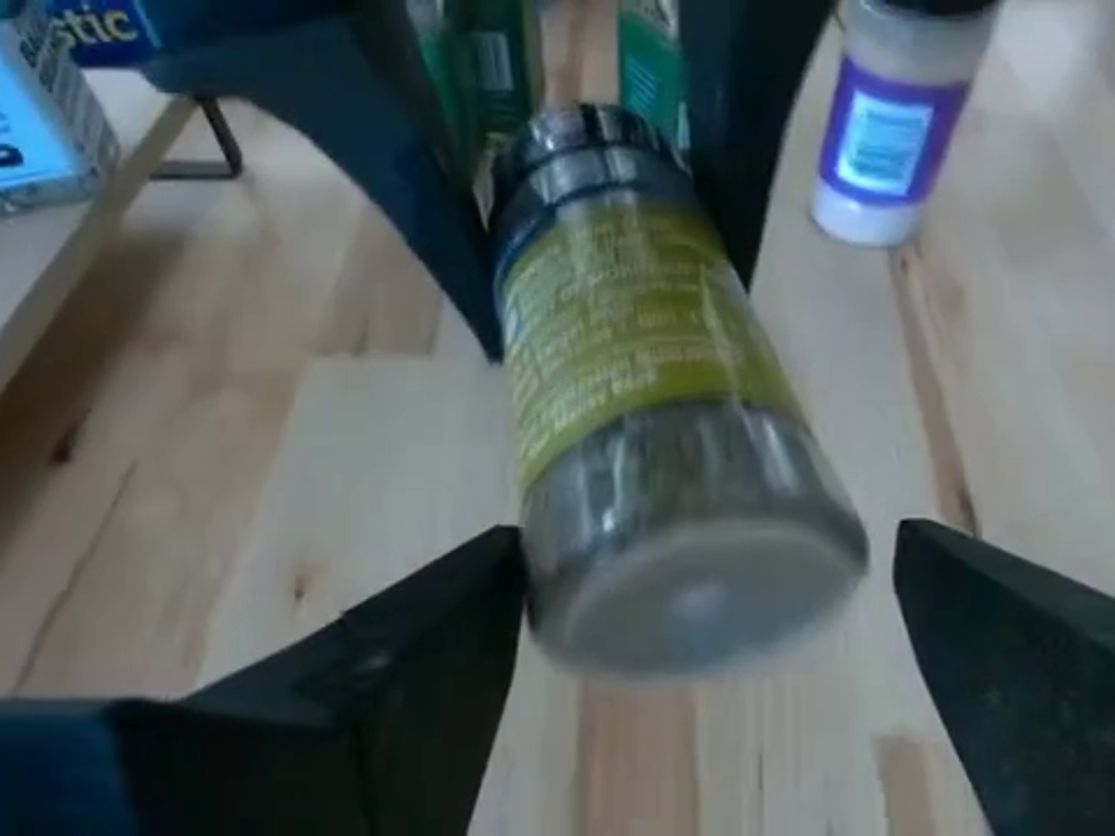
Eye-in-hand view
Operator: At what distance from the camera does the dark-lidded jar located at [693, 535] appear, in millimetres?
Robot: Roughly 82 mm
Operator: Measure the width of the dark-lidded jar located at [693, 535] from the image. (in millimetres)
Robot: Roughly 38 mm
